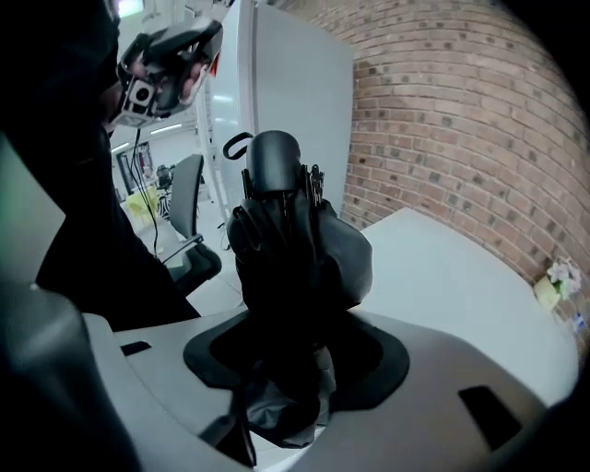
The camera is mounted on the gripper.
[request] Of the black folded umbrella @ 288,248 and the surface at 346,205, which is a longer way from the camera?
[reply] the surface at 346,205
[request] The surface at 412,252 closer than the surface at 208,294? True or false?
[reply] true
[request] Taking 70 centimeters as the threshold, is the surface at 223,263 beyond it from the camera? True or false?
[reply] true
[request] the camera and the surface at 339,191 less than 200 centimeters apart? True or false?
[reply] true
